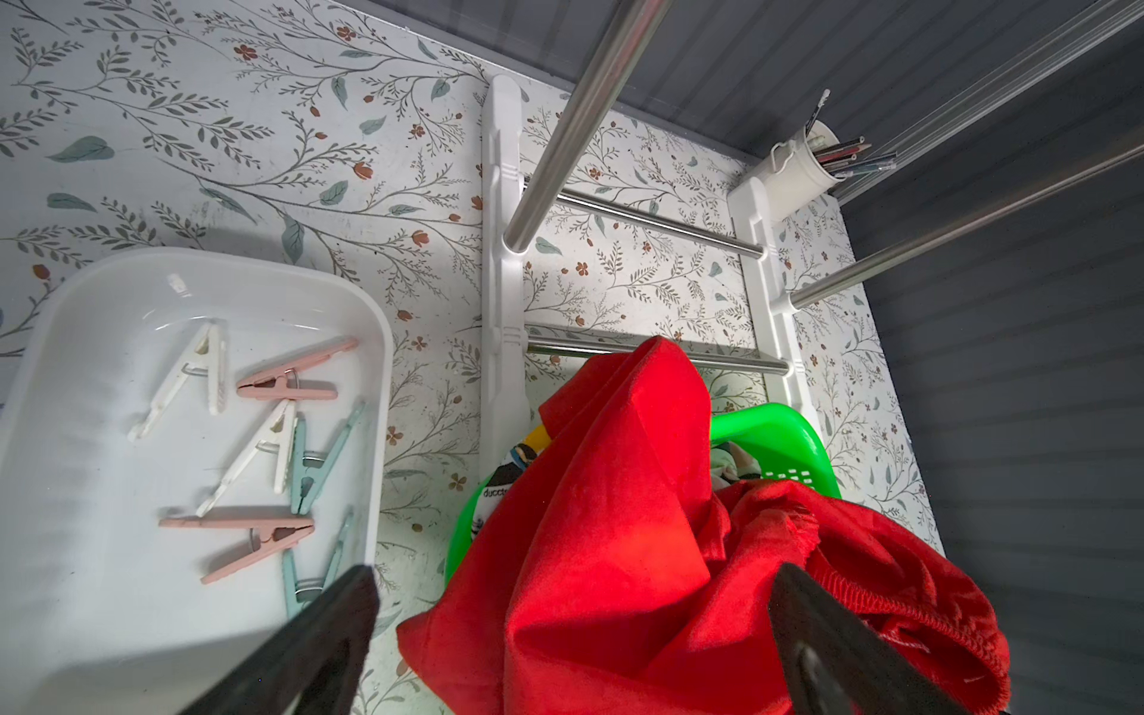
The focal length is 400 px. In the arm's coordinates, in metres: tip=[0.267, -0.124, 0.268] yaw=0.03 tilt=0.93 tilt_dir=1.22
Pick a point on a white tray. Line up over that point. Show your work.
White tray: at (121, 636)
Going straight down, the gripper lands at: (424, 543)
Gap right in the picture ≈ -0.156 m
Gap up in the picture ≈ -0.041 m
Picture right, in the arm's axes = (cos(yaw), sin(yaw)) = (cos(0.03), sin(0.03)) = (1.000, 0.030)
Picture up, in the arm's axes = (-sin(yaw), cos(yaw)) = (-0.030, 1.000)
Move = gap right × picture right + gap up × picture up = -0.156 × (1.000, 0.030) + (-0.041) × (-0.030, 1.000) = (-0.155, -0.046) m
New position = tip + move = (0.267, -0.124) + (-0.155, -0.046) = (0.112, -0.170) m
Distance to move = √((-0.155)² + (-0.046)²) = 0.162 m
Lined up to begin with (within 0.02 m)? 0.162 ≥ 0.02, so no
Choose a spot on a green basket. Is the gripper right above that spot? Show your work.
Green basket: at (776, 435)
Going straight down, the gripper lands at: (424, 543)
Gap right in the picture ≈ 0.314 m
Gap up in the picture ≈ 0.091 m
Picture right, in the arm's axes = (cos(yaw), sin(yaw)) = (cos(0.03), sin(0.03)) = (1.000, 0.030)
Picture up, in the arm's axes = (-sin(yaw), cos(yaw)) = (-0.030, 1.000)
Move = gap right × picture right + gap up × picture up = 0.314 × (1.000, 0.030) + 0.091 × (-0.030, 1.000) = (0.311, 0.100) m
New position = tip + move = (0.267, -0.124) + (0.311, 0.100) = (0.578, -0.024) m
Distance to move = √(0.311² + 0.100²) = 0.327 m
Lined up (within 0.02 m)? 0.327 ≥ 0.02, so no
